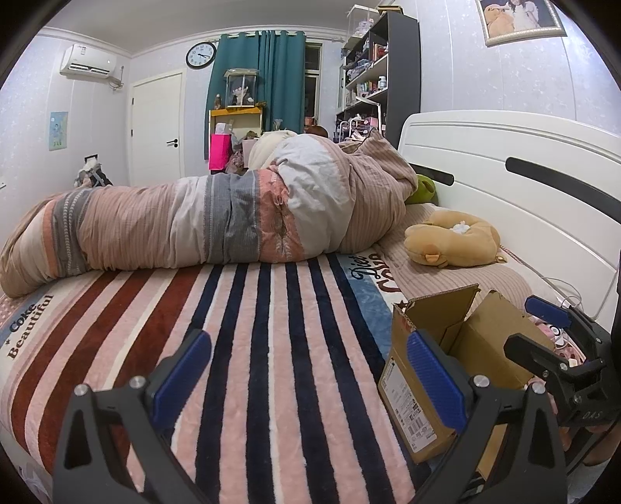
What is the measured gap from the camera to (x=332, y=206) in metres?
0.589

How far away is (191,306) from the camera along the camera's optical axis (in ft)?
1.586

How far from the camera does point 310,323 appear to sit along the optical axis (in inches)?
18.46

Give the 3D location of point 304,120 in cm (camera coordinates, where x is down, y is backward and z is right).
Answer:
(-176.0, -257.8, -6.3)

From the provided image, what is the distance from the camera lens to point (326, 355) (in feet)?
1.285

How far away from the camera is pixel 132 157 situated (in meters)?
2.397

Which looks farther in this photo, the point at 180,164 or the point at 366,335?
the point at 180,164

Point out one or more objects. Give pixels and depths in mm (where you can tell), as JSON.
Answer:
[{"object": "rolled quilt", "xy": [217, 217], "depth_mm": 571}, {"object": "white headboard", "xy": [500, 160], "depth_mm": 596}, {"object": "green plush", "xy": [423, 188], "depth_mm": 840}, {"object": "box", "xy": [423, 387]}, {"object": "tan plush toy", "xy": [454, 242], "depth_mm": 508}]

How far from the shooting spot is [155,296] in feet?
1.625

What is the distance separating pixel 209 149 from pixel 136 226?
2285mm

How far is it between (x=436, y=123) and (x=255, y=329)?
4.092 feet

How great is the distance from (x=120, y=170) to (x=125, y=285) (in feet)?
9.681

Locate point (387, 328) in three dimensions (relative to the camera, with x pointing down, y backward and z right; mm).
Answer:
(135, -453, 158)

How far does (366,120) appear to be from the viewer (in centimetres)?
182.9

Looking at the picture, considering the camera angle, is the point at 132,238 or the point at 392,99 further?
the point at 392,99

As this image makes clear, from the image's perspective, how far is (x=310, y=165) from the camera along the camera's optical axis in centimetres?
57.7

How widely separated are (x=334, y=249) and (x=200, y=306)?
418mm

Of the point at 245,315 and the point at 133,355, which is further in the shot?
the point at 245,315
